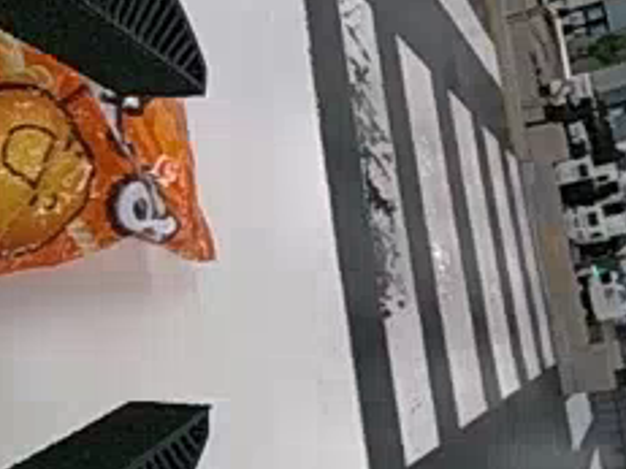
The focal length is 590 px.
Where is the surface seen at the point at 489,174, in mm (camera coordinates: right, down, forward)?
(1487, -507, 4820)

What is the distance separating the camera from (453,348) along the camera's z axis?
3150mm

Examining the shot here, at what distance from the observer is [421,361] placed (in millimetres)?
2709

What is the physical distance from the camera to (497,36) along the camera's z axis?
250.64 inches

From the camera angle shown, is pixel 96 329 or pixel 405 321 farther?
pixel 405 321

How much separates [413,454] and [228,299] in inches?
86.23

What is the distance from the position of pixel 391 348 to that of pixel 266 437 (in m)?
2.05

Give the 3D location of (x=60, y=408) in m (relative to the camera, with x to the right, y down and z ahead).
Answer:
(-0.131, 0.093, 0.339)

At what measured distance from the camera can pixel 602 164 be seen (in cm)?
888.2

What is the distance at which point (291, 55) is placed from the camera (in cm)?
64.3

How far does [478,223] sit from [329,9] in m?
2.06

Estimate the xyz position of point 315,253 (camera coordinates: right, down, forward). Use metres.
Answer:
(0.005, 0.019, 0.596)

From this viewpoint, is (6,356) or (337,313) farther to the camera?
(337,313)

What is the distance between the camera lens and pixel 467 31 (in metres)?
5.17

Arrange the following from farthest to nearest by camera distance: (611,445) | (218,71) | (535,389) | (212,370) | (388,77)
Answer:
(611,445)
(535,389)
(388,77)
(218,71)
(212,370)

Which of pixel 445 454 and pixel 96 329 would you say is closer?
pixel 96 329

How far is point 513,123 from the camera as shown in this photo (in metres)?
6.17

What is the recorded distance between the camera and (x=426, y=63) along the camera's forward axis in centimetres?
381.9

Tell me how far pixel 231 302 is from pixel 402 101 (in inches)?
114.74

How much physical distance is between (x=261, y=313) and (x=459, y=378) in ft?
9.28

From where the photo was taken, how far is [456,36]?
4769 millimetres

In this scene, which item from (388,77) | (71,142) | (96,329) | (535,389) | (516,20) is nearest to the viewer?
(71,142)

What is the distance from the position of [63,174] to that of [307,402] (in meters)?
0.31
